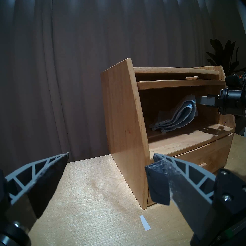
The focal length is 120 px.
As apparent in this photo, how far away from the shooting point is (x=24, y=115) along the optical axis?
0.86 meters

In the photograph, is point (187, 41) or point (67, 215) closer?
point (67, 215)

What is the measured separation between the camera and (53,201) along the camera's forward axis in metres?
0.34

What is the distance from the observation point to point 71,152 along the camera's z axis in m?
1.07

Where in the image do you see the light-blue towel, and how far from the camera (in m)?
(183, 115), 0.381 m

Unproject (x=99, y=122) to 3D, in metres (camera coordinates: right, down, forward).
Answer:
(-0.211, -0.005, 1.090)

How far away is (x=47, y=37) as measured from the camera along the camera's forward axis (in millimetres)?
778

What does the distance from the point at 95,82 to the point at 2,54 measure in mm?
805

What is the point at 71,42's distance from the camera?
2.818 feet

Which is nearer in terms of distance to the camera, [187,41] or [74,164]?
[74,164]

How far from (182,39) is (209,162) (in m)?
1.34

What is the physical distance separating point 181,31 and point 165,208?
1559 mm

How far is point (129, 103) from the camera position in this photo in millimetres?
295

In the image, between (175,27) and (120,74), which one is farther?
(175,27)

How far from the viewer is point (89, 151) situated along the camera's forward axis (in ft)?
3.69

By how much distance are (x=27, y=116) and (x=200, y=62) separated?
186.9 centimetres

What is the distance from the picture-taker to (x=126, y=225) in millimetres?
280

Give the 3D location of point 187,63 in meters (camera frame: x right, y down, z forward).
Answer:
(0.720, -0.654, 1.260)
